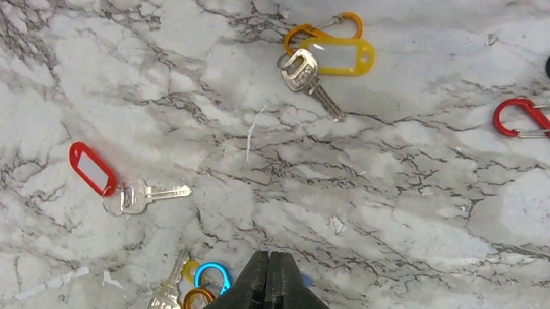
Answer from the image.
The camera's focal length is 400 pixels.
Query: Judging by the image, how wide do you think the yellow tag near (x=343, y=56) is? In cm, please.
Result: 2.4 cm or so.
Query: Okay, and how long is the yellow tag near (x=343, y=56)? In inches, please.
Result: I make the yellow tag near (x=343, y=56) about 1.5 in.
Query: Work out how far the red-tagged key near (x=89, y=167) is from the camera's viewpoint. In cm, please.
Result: Around 28.3 cm.
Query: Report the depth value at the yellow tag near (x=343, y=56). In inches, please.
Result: Close to 10.1 in.
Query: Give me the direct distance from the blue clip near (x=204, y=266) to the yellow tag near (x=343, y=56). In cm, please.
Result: ~16.0 cm
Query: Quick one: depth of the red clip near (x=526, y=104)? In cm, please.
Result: I'd say 22.3 cm.
